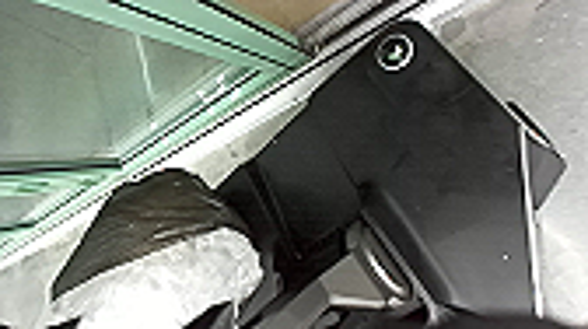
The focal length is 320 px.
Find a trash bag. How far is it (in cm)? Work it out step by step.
Position in the image: (162, 260)
Endpoints: (78, 250), (253, 250)
Apparent size = 253 - 78 = 175 px
Real size ~ 23.2 cm
Distance from the camera = focal length * real size / apparent size = 320 * 23.2 / 175 = 42.4 cm
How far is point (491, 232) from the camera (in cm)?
46.3
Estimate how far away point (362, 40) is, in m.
0.741
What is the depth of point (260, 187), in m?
0.671
